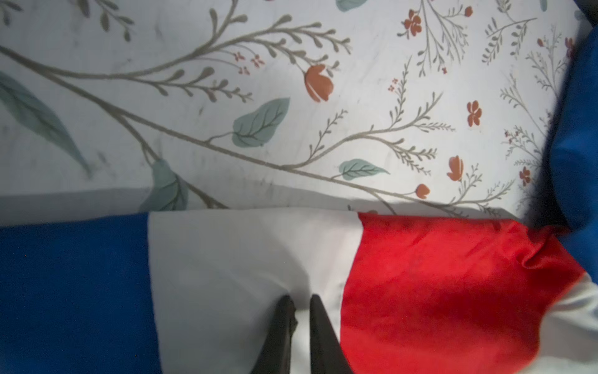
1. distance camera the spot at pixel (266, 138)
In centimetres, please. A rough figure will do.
about 9cm
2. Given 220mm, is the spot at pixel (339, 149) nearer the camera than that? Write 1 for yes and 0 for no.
1
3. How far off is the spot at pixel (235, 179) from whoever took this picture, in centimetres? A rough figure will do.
about 9cm
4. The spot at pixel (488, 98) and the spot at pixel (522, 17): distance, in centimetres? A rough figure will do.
about 8cm
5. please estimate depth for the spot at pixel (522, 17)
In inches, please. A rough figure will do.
about 6in
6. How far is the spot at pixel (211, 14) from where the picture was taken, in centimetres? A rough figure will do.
about 9cm
